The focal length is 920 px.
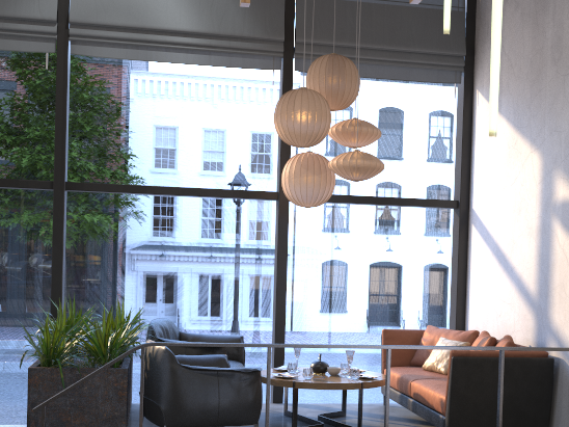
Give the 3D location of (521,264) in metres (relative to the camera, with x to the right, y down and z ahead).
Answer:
(2.02, 0.43, 7.73)

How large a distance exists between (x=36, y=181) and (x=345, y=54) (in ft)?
10.2

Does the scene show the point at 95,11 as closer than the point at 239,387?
No

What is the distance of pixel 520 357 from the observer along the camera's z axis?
22.3 ft

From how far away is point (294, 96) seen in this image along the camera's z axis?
7426 millimetres

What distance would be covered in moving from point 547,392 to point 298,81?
2061 centimetres

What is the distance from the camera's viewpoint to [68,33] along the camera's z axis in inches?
342

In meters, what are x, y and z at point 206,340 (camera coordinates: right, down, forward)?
(-0.73, 1.18, 8.56)

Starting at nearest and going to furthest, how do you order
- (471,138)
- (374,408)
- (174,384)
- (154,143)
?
1. (174,384)
2. (374,408)
3. (471,138)
4. (154,143)

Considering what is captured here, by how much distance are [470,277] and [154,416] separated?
372cm

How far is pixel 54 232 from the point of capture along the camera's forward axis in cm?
858

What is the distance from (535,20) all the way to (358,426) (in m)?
3.68

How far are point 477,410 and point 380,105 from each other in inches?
807

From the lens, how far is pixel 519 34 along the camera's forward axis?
8.07 meters

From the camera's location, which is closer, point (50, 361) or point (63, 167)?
point (50, 361)

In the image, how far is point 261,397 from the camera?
6746 millimetres

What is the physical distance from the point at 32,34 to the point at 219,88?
57.7 ft

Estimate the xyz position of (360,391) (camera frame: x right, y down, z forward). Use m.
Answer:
(0.61, 1.41, 7.23)

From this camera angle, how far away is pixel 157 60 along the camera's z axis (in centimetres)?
882

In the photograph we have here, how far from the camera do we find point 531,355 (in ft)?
22.5

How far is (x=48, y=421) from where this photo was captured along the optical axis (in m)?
6.73

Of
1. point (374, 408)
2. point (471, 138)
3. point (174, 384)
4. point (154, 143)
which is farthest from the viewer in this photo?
point (154, 143)
